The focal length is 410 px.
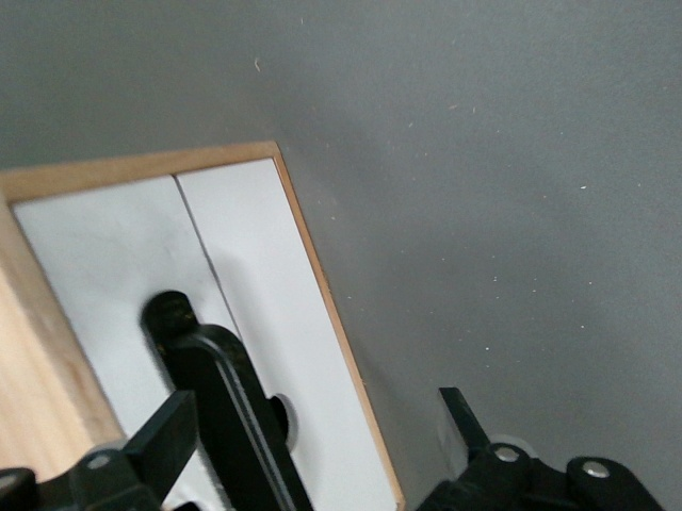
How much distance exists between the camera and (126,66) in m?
0.35

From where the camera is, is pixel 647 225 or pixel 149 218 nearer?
pixel 149 218

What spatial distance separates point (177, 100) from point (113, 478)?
316mm

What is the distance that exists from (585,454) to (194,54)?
430 millimetres

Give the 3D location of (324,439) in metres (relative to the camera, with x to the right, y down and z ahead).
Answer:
(-0.014, 0.124, 0.285)

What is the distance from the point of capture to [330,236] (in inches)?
12.95

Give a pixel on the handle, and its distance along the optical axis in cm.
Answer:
(230, 406), 18.6 cm

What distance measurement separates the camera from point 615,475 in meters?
0.09

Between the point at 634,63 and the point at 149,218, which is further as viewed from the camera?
the point at 634,63

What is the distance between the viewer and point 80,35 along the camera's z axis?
1.168 feet

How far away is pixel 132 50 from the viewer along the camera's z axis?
0.34m

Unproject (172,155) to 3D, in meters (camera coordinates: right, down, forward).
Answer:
(-0.092, -0.056, 0.221)

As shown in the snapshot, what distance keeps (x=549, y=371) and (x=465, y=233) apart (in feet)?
0.39

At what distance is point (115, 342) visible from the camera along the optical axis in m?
0.17

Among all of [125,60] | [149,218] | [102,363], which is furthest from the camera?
[125,60]

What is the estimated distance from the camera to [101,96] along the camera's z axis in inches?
14.50

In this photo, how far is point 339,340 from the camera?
34.0 centimetres

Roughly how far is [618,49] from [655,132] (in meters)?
0.05
